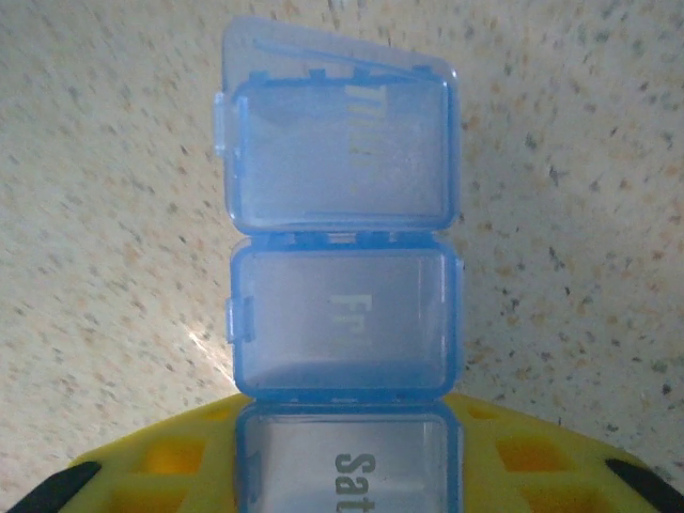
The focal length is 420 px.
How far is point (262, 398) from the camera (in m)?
0.073
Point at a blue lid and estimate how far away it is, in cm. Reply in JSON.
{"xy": [353, 320], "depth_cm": 7.1}
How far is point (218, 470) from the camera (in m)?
0.061
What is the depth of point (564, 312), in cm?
11.4
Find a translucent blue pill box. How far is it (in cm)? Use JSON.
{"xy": [388, 459], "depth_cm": 7.1}
